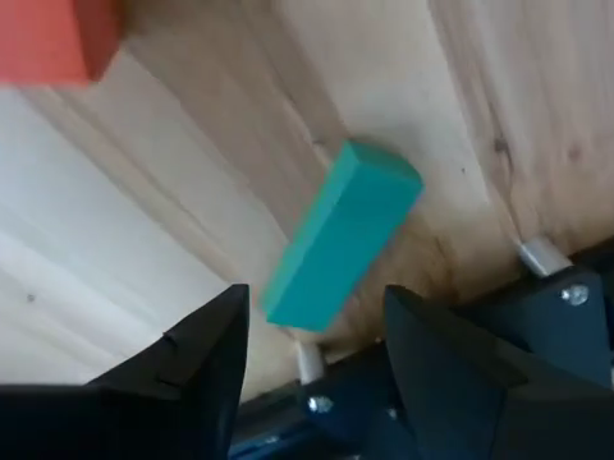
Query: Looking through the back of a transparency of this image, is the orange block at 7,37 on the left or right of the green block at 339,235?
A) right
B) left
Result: A
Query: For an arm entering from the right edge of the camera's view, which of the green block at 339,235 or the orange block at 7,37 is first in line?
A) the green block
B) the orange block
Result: A
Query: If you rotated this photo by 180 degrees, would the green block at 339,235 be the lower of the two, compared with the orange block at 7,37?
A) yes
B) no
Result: B
